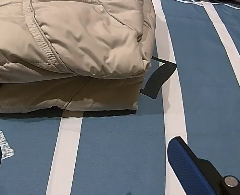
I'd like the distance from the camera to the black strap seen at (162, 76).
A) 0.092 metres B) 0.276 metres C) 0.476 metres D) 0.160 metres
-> B) 0.276 metres
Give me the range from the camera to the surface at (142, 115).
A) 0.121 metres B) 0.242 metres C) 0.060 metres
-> B) 0.242 metres
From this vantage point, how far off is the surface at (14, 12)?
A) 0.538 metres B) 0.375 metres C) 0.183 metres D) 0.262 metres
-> C) 0.183 metres
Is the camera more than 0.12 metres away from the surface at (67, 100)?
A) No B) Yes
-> B) Yes
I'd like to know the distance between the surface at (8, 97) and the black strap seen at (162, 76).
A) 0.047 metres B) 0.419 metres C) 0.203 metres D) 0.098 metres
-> C) 0.203 metres
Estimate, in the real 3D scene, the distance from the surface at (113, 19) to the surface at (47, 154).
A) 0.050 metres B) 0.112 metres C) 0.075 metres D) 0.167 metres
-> D) 0.167 metres
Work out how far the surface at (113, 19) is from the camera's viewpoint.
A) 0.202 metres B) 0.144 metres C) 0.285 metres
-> A) 0.202 metres
